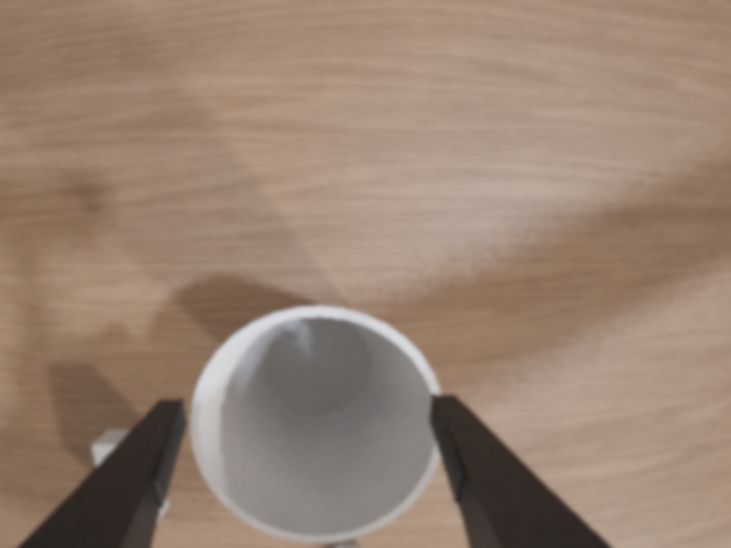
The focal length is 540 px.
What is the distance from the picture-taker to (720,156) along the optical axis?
0.30 metres

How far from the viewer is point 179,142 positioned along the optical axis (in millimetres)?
271

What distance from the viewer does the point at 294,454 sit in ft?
0.77

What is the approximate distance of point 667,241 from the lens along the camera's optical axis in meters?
0.30

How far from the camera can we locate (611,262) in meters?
0.30

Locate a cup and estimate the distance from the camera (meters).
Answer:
(315, 424), 0.270 meters

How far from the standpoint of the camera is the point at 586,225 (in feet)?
0.96

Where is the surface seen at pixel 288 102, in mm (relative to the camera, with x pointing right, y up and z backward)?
(-40, 92, -275)

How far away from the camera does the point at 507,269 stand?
11.43 inches

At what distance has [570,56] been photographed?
0.940ft

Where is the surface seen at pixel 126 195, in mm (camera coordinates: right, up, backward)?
(-130, 43, -270)
